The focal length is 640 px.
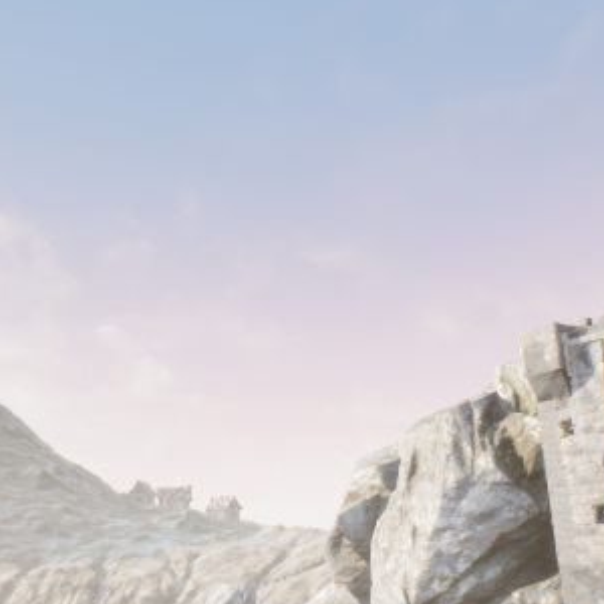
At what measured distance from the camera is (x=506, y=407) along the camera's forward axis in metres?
33.2

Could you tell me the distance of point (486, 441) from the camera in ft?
102

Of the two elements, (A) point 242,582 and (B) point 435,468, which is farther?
(A) point 242,582

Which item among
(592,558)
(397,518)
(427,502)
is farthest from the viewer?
(397,518)

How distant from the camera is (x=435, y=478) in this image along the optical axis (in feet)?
104

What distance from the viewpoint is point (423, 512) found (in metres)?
31.4

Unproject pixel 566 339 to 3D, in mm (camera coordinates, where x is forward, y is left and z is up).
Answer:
(27447, -10218, -1821)

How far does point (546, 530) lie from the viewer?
2835cm

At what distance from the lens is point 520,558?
28.4 m

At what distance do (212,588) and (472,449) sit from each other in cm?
4036

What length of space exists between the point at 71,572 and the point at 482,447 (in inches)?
2038

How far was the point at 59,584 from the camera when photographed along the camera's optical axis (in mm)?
60500

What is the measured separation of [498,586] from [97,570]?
172 feet

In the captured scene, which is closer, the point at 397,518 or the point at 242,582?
the point at 397,518

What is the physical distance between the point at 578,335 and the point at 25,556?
223ft

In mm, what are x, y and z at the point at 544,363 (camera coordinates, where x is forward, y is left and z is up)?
(27466, -9466, -2786)

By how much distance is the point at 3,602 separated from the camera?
57770 mm

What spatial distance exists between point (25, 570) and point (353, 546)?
47.6 meters

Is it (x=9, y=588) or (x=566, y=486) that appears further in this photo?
(x=9, y=588)

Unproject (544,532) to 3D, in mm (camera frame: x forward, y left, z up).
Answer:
(28353, -10240, -10167)

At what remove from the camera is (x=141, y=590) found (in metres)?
60.5

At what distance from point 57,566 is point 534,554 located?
5514 centimetres

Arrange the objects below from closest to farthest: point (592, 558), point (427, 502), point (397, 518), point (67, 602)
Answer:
point (592, 558) → point (427, 502) → point (397, 518) → point (67, 602)
